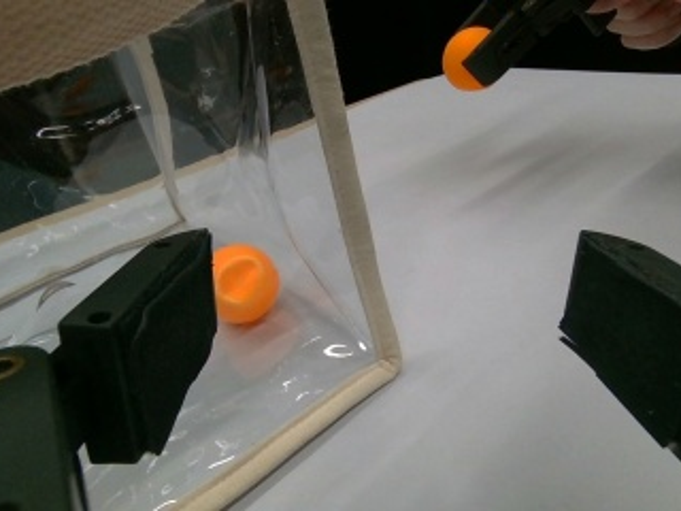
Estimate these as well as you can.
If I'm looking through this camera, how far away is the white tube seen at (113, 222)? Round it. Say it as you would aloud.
not in frame
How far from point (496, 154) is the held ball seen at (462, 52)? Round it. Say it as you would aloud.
thirteen centimetres
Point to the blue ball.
blue ball not found
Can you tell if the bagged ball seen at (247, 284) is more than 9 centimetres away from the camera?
yes
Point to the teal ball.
no teal ball in view
